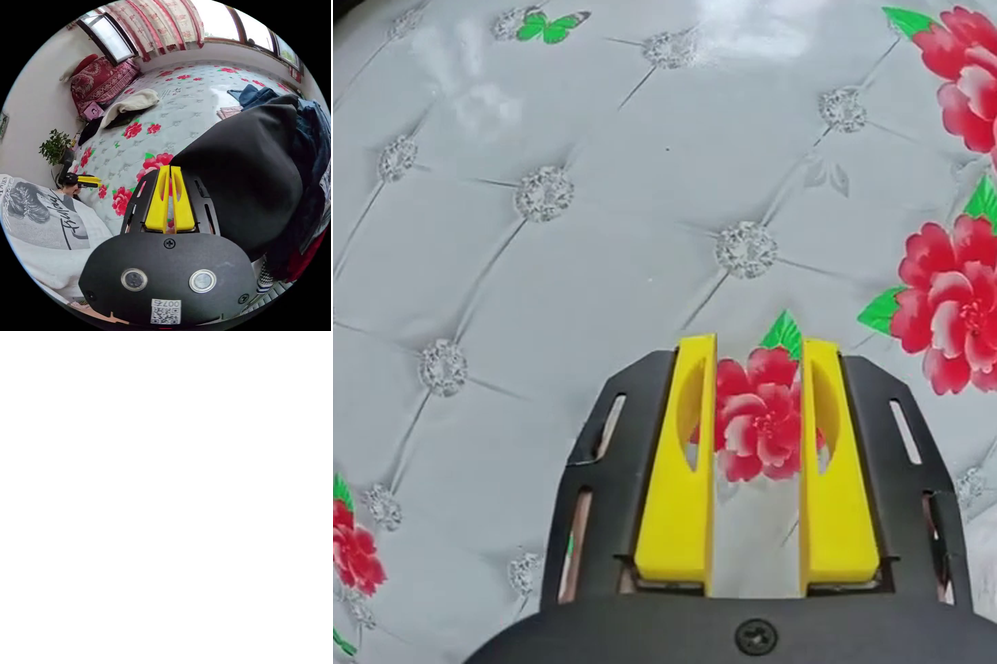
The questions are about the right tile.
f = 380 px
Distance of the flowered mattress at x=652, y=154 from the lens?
180 mm
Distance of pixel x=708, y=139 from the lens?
179 mm
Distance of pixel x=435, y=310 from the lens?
186 mm
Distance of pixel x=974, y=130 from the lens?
170 mm
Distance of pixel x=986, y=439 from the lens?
172 mm
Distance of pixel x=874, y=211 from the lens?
175 mm
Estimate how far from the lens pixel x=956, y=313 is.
173 mm
